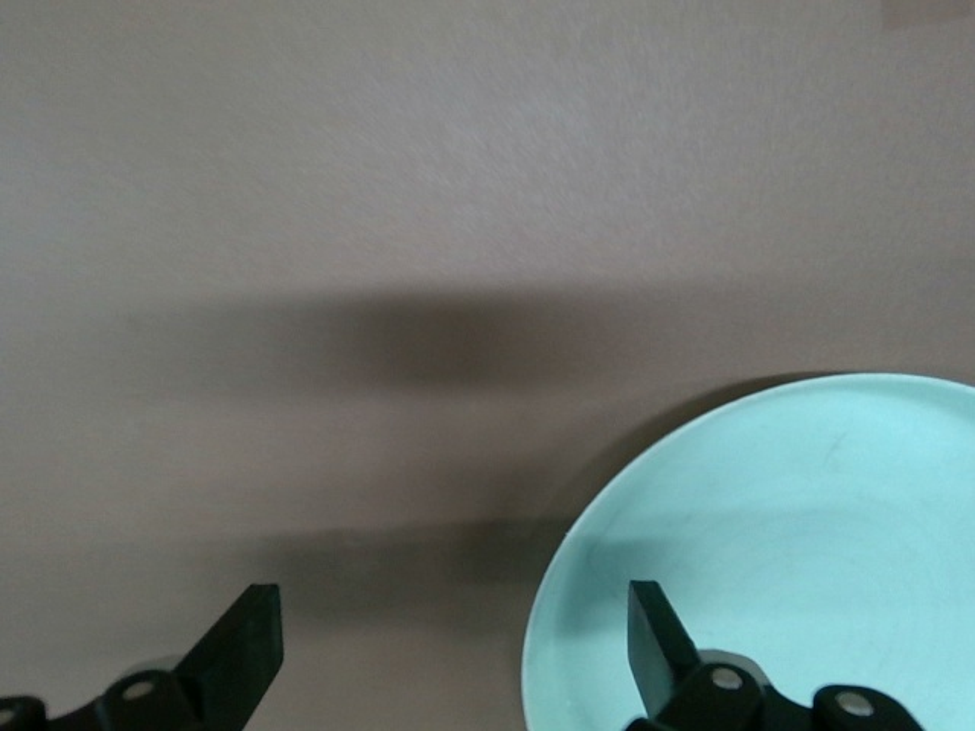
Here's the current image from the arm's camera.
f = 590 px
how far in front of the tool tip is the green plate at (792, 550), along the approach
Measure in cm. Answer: Approximately 1.7 cm.
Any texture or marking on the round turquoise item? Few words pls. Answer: Faint circular swirls and light scuffs
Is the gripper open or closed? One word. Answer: Open
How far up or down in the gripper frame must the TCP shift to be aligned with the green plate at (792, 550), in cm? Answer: 0.6 cm up.
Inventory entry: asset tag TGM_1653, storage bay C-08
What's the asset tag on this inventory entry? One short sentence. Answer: The asset tag is TGM_1653.
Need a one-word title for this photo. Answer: Plate
